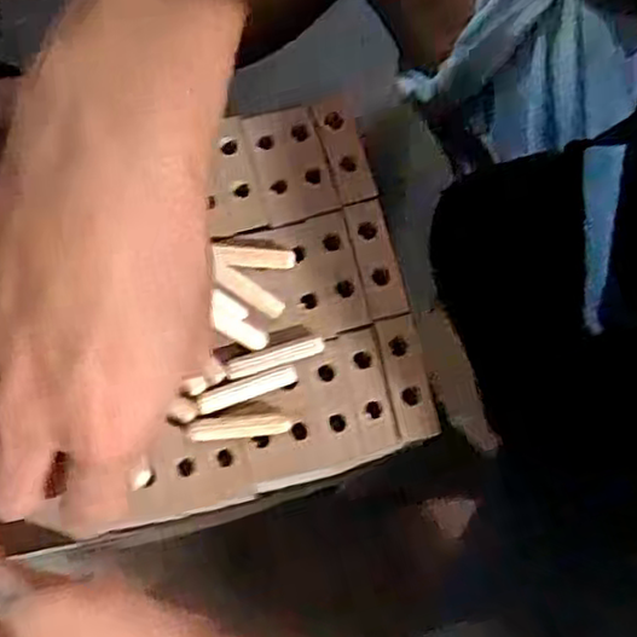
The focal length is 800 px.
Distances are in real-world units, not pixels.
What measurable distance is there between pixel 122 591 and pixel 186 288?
12.5 centimetres

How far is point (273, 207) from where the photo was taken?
0.34m

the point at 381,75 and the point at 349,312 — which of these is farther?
the point at 381,75

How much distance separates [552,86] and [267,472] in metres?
0.37

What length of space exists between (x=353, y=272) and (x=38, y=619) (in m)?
0.18

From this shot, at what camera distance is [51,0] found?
883mm

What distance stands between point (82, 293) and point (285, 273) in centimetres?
12.5

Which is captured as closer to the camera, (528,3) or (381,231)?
(381,231)

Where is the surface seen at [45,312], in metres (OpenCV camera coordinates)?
(-0.074, -0.002, 0.216)

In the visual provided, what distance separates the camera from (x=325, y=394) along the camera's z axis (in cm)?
32.3

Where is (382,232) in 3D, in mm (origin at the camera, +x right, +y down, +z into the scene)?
(27, -36, 337)

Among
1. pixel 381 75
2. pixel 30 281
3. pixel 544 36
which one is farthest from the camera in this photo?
pixel 381 75

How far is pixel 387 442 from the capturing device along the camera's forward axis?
32.1 cm

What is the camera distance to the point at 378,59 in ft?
2.85

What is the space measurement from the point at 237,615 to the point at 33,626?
0.28 metres

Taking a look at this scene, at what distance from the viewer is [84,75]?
0.21 meters

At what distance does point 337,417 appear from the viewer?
0.32 meters

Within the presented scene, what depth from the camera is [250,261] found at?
1.073 ft

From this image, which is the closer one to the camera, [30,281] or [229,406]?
[30,281]

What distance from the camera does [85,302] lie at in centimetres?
21.6

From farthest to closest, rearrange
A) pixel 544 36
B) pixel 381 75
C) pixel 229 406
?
pixel 381 75 > pixel 544 36 > pixel 229 406

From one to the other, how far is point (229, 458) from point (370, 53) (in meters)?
0.65

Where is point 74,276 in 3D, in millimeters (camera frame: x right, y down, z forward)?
(-66, -11, 214)
